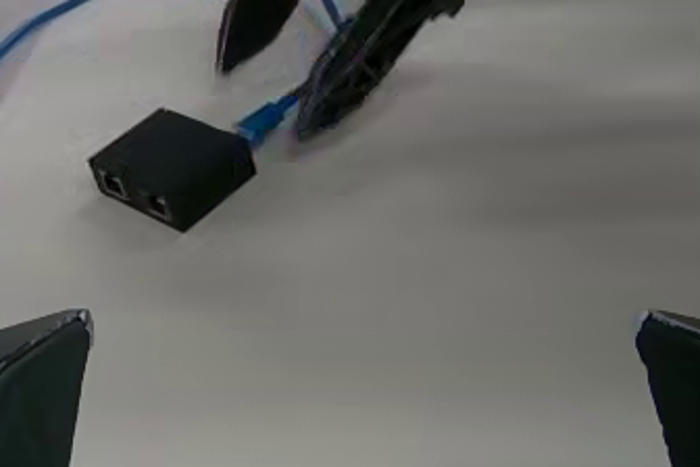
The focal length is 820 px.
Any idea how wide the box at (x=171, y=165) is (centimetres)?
Roughly 5.0 cm.
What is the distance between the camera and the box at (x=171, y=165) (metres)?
Roughly 0.328 m.
